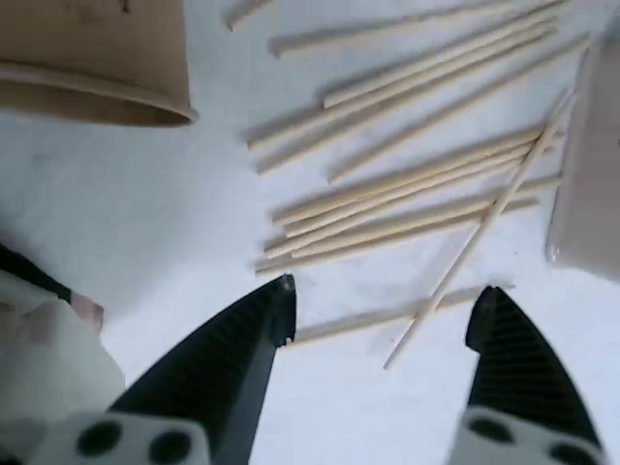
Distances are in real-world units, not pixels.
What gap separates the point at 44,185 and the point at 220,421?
125mm

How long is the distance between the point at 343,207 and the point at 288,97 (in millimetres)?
63

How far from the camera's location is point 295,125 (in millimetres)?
205

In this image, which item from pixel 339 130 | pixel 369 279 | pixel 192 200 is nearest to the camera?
pixel 192 200

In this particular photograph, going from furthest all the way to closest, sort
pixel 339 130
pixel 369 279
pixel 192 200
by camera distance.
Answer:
pixel 369 279
pixel 339 130
pixel 192 200

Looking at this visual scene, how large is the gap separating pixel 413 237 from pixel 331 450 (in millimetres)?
138

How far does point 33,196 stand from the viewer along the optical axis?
16.1 cm

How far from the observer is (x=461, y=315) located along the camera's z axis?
305mm

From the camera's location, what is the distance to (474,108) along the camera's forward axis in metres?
0.26

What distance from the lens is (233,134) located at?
0.19 m

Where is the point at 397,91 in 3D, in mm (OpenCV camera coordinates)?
(49, -71, 232)

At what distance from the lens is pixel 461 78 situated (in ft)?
0.81

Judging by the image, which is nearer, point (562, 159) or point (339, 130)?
point (339, 130)

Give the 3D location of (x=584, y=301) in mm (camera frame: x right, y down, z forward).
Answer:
(238, 64, 376)

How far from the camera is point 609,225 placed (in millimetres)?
261

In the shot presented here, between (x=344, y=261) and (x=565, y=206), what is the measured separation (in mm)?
152

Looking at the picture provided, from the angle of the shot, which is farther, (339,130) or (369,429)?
(369,429)

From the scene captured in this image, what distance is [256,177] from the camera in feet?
0.66

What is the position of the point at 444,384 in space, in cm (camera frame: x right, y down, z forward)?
(9.8, 11.1, 31.1)

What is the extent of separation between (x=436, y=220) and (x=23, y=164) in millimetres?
212

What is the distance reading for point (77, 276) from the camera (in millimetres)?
175

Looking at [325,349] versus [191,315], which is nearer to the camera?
[191,315]

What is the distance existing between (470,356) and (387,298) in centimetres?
10.2
